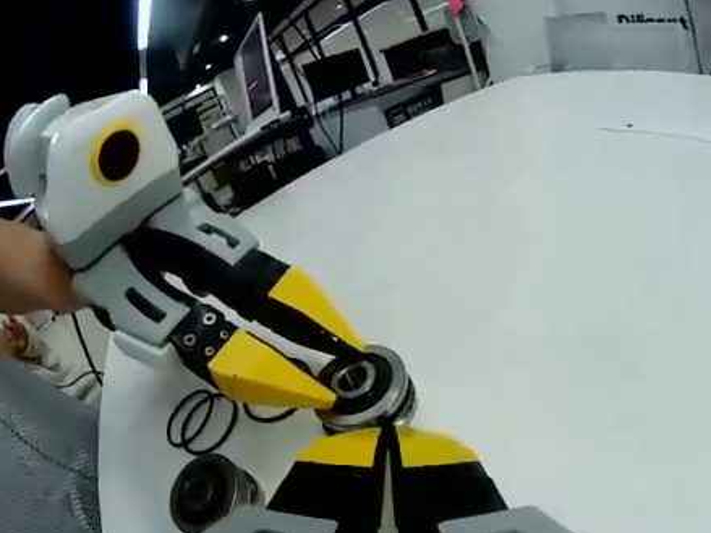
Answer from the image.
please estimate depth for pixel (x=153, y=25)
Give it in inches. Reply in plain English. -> Looks like 91.2 in.
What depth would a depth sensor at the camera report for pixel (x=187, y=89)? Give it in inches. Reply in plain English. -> Depth: 169.6 in.
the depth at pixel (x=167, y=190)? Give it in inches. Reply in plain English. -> About 6.1 in.
